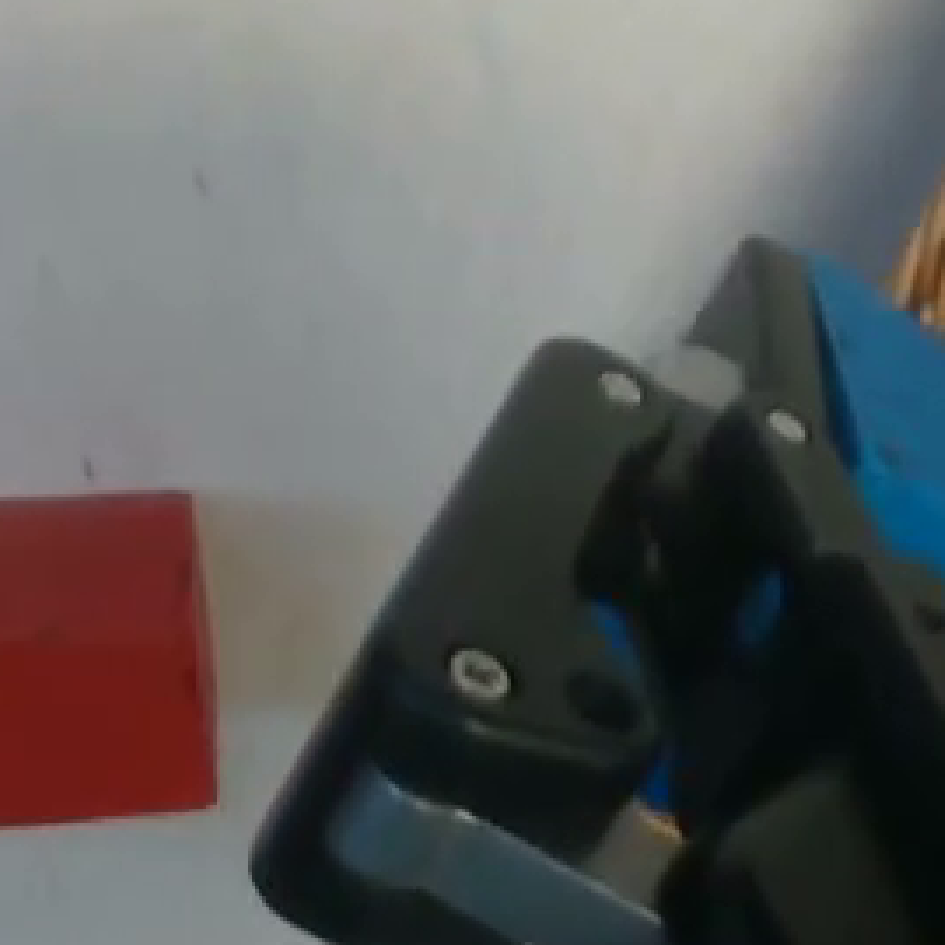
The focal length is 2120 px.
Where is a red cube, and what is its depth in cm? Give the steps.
Location: (71, 614)
Opposite edges: (63, 499), (83, 817)
Size in the image = √((83 - 63)² + (817 - 499)²) = 319 px
Real size ≈ 6.6 cm
Depth = focal length × real size / size in the image = 2120 × 6.6 / 319 = 43.9 cm
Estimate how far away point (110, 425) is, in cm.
43.9
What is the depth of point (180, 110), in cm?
40.1
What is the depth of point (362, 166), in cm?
41.4
